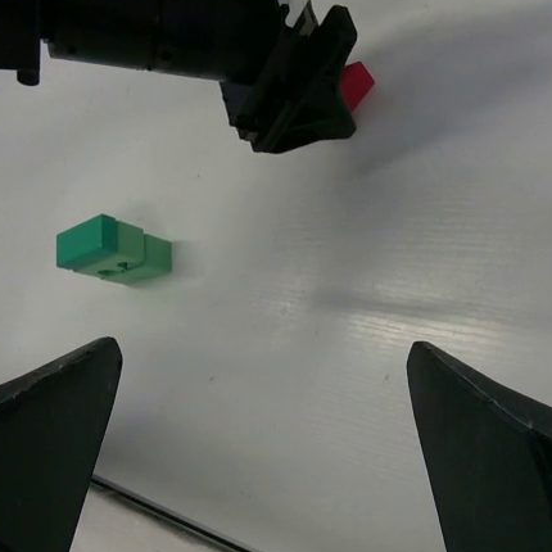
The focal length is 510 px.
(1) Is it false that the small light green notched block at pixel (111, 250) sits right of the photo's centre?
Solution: yes
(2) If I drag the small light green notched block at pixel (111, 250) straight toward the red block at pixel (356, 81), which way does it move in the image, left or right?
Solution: right
